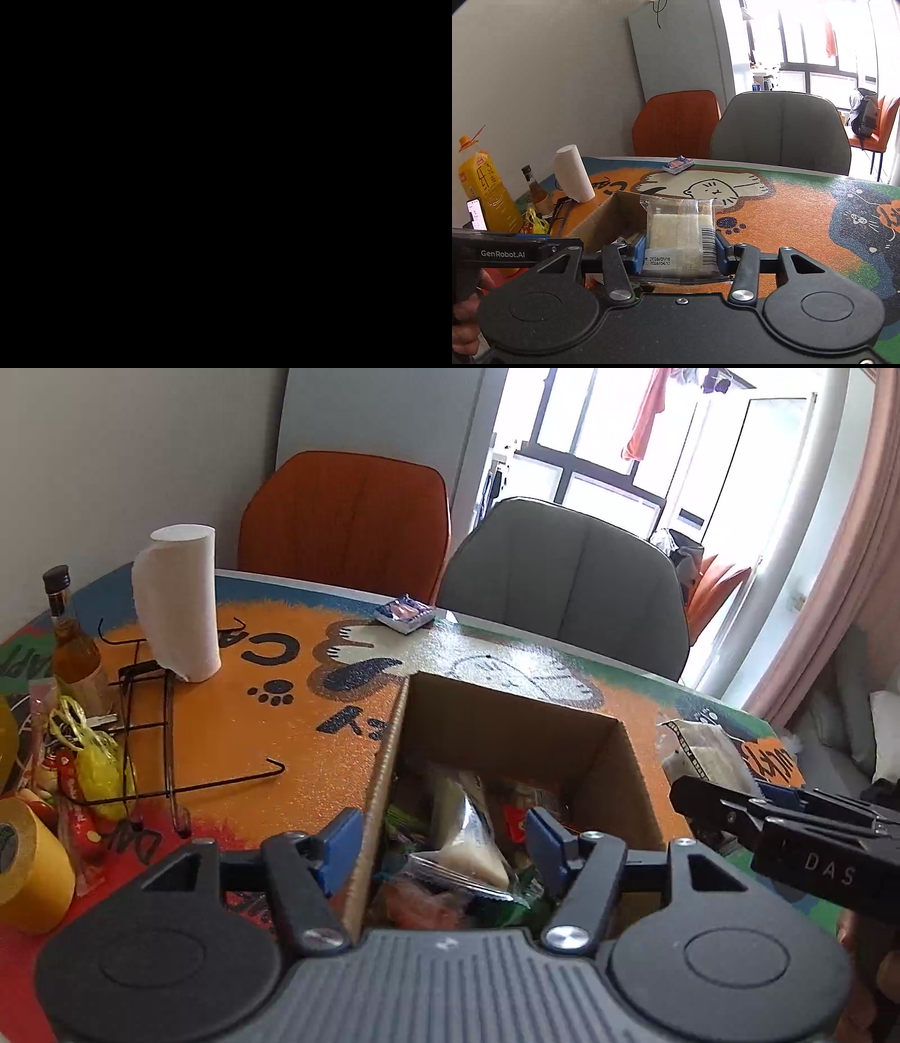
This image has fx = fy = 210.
The surface at (572, 51) and the table @ (802, 224) sit about 106.0 centimetres from each other.
As far as I can tell, the surface at (785, 237) is 31.0 centimetres from the camera.
The depth of the surface at (572, 51) is 70.9 centimetres.
The picture puts the surface at (616, 276) at a depth of 6.8 centimetres.
